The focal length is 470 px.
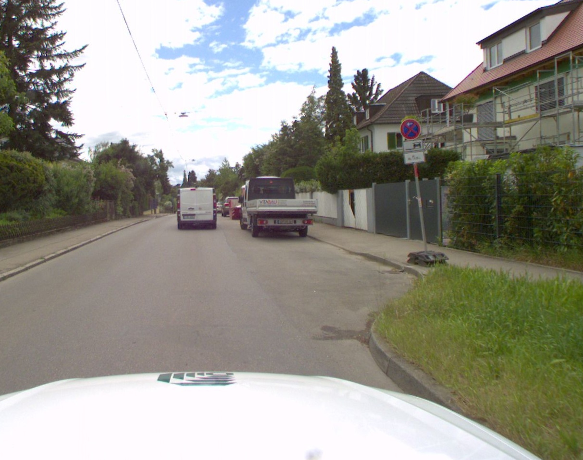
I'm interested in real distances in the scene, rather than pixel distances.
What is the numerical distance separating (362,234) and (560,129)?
12.3 metres

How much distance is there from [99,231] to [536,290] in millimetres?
17761

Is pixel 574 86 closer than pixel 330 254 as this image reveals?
No

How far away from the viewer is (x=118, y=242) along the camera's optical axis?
15054 millimetres

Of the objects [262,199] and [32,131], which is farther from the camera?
[32,131]

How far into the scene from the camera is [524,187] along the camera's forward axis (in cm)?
981

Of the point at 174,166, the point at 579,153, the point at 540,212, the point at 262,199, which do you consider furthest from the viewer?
the point at 174,166

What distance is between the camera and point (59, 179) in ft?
67.1

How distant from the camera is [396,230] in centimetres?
1519

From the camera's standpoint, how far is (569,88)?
75.7ft

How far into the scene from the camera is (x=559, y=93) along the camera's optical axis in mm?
23613

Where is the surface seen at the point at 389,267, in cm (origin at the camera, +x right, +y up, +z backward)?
(186, -72, -1033)

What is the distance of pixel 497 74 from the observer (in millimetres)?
26724

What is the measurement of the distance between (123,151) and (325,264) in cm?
3670

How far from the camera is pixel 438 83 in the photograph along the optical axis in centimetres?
4064

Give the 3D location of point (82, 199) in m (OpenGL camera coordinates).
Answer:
(-10.85, 1.53, -22.32)

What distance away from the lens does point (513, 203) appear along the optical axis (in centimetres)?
1029

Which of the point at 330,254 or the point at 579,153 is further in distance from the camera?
the point at 579,153

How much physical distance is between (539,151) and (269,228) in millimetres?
9772

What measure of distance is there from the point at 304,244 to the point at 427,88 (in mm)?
30052

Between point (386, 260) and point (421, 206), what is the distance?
3493 mm

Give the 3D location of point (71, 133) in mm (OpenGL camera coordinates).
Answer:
(-14334, 6166, -27651)

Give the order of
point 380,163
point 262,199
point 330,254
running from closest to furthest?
point 330,254 → point 262,199 → point 380,163
